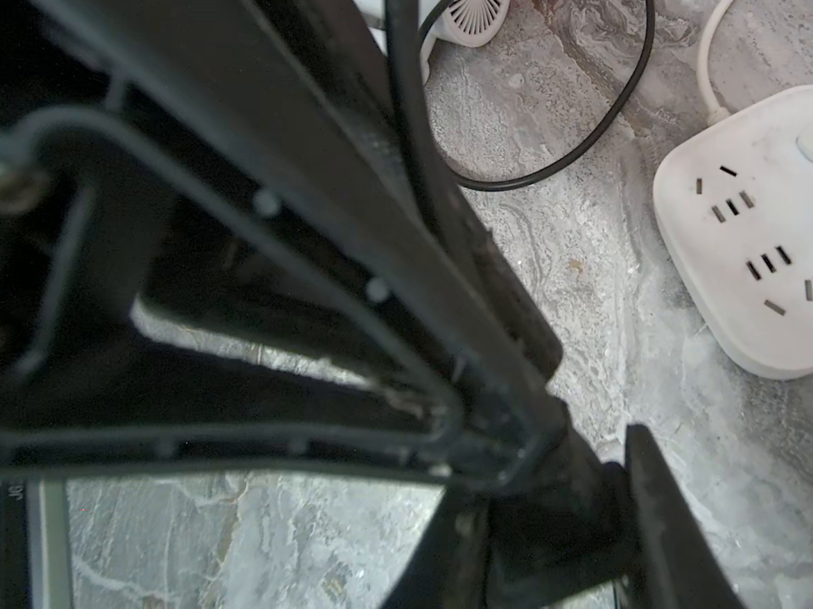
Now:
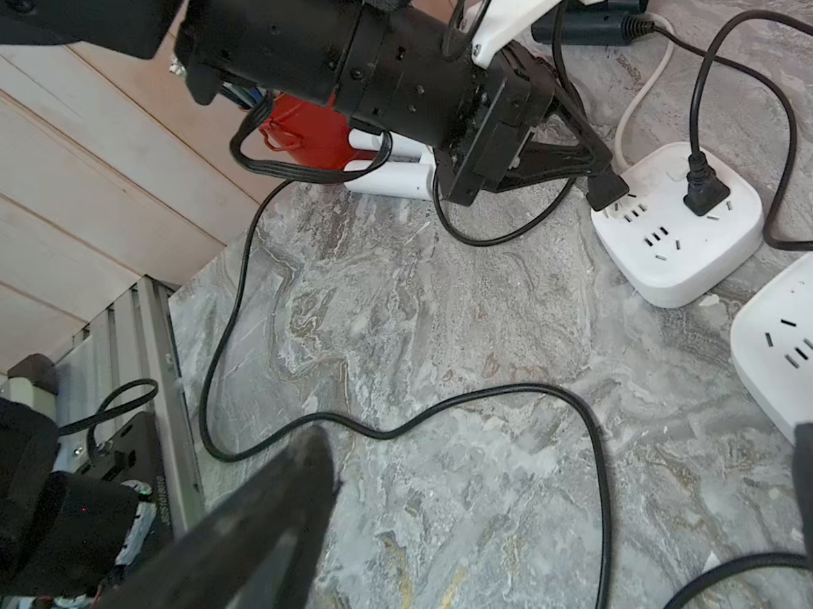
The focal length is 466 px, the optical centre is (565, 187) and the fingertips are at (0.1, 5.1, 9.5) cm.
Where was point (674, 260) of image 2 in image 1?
[801, 319]
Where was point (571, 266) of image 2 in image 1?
[604, 254]
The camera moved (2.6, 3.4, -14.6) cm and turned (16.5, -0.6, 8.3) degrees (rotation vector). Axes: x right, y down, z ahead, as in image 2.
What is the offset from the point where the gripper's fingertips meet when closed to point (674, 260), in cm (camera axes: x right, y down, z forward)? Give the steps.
Match in image 1: (801, 319)
Lens distortion: small
Without the rotation = (801, 319) rotated by (-16.5, 0.6, -8.3) degrees = (867, 439)
Shift in x = 867 - 674 = 193 px
Pixels from centre = 867 - 565 = 302 px
Depth = (focal length * move right - pixels from centre * move ahead) / shift = (466 * 2.6 - 302 * (-14.6)) / 193 = (1211.6 - (-4409.2)) / 193 = 5620.8 / 193 = 29.1 cm
Right of the camera: about 6.8 cm
Down from the camera: about 4.2 cm
From the fingertips = (right, down, depth) - fingertips = (6.8, 4.2, 29.1) - (0.1, 5.1, 9.5) = (6.7, -0.9, 19.6) cm
Between the fingers? no
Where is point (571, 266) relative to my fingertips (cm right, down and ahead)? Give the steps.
Match in image 1: (604, 254)
Lens distortion: small
Without the rotation = (604, 254) rotated by (-16.5, 0.6, -8.3) degrees = (633, 393)
Shift in y = 393 - 266 = 127 px
Pixels from centre = 393 - 187 = 206 px
Depth = (focal length * move down - pixels from centre * move ahead) / shift = (466 * 3.4 - 206 * (-14.6)) / 127 = (1584.4 - (-3007.6)) / 127 = 4592 / 127 = 36.2 cm
Right of the camera: about 0.4 cm
Down from the camera: about 5.7 cm
From the fingertips = (right, down, depth) - fingertips = (0.4, 5.7, 36.2) - (0.1, 5.1, 9.5) = (0.3, 0.6, 26.7) cm
Between the fingers? no
